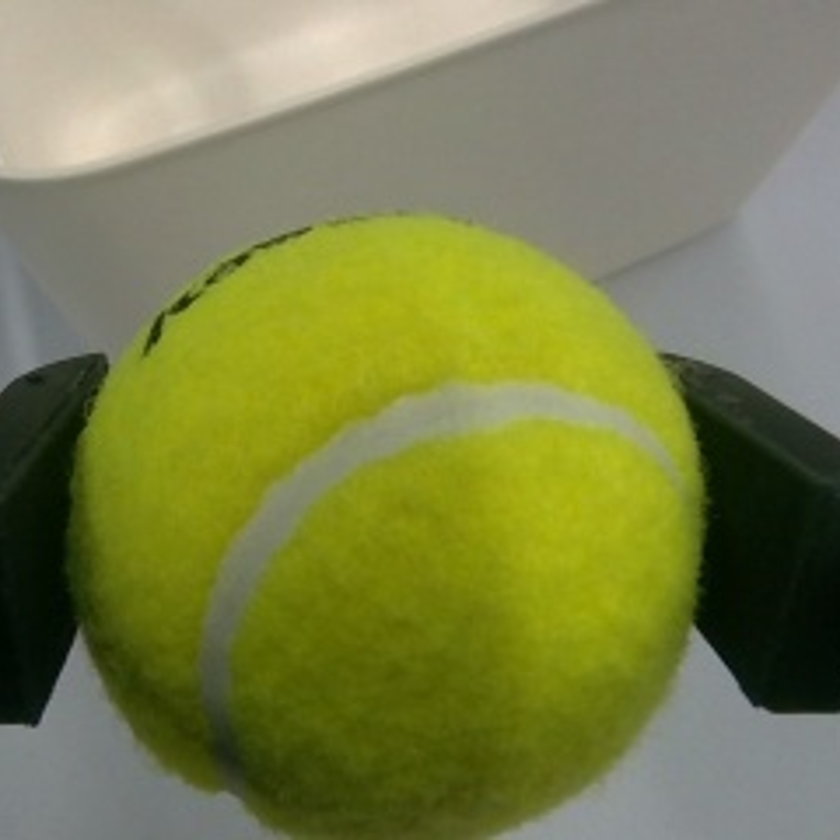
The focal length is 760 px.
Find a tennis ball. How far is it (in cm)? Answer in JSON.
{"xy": [383, 537], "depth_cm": 6.3}
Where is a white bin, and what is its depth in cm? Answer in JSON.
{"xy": [358, 96], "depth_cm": 13.8}
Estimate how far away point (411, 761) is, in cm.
6.5
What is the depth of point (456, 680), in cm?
6.4
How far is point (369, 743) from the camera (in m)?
0.065
